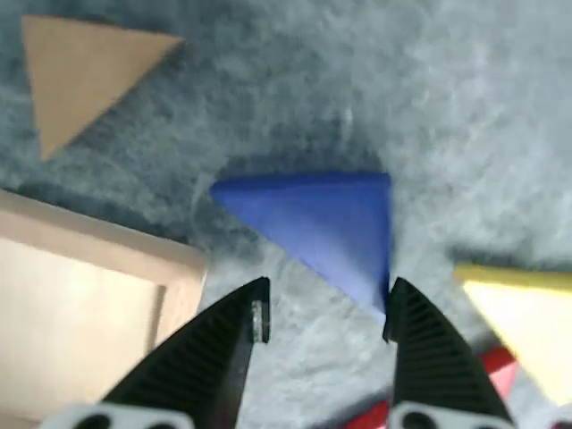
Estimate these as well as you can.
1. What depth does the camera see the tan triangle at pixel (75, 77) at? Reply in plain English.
The tan triangle at pixel (75, 77) appears at a camera distance of 9.4 cm.
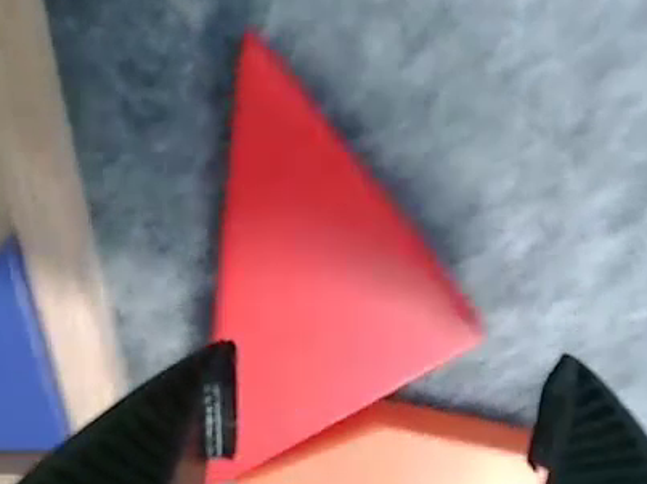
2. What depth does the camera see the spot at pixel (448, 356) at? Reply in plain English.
The spot at pixel (448, 356) appears at a camera distance of 13.4 cm.
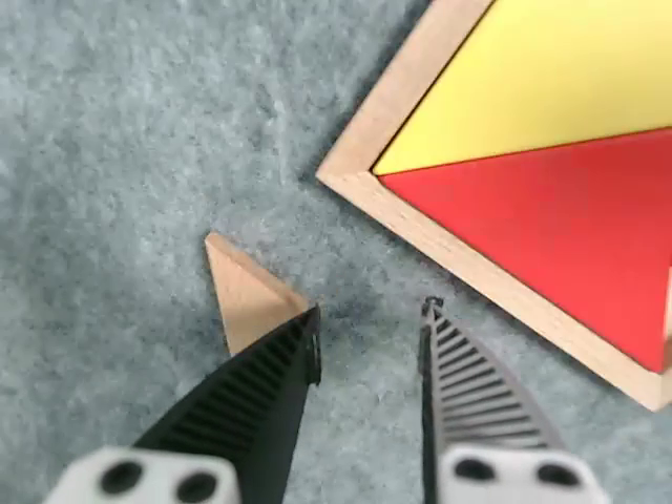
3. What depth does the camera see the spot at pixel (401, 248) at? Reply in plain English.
The spot at pixel (401, 248) appears at a camera distance of 13.3 cm.
